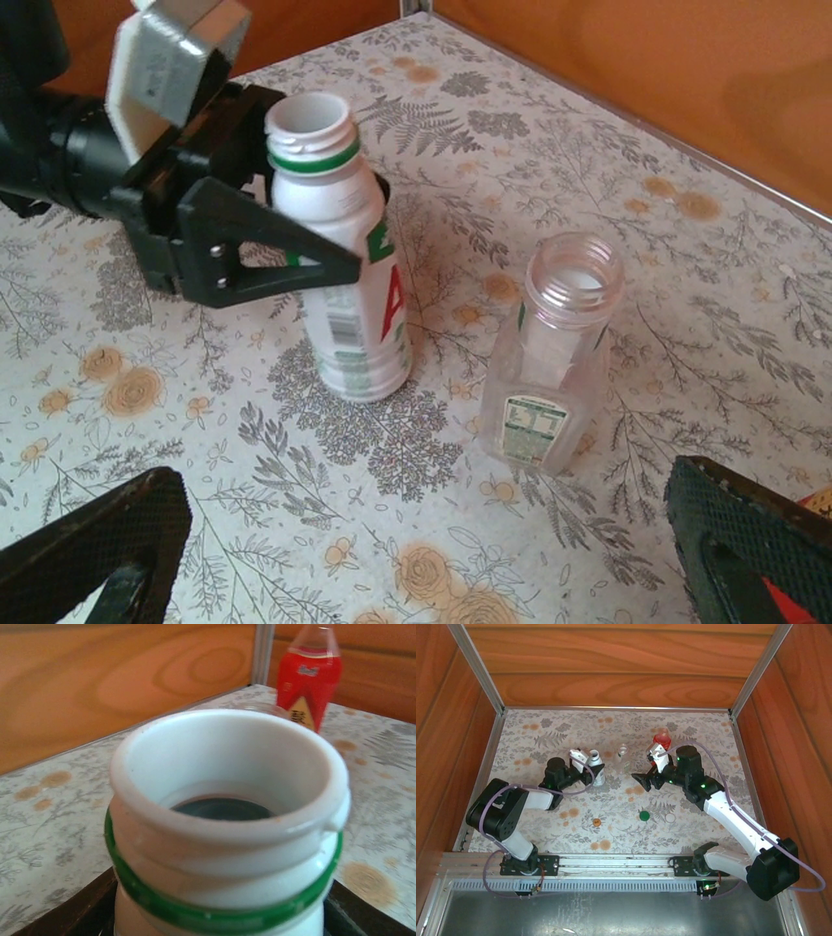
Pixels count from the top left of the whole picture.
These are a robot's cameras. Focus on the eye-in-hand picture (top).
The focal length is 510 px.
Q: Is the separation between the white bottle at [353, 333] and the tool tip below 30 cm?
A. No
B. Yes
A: B
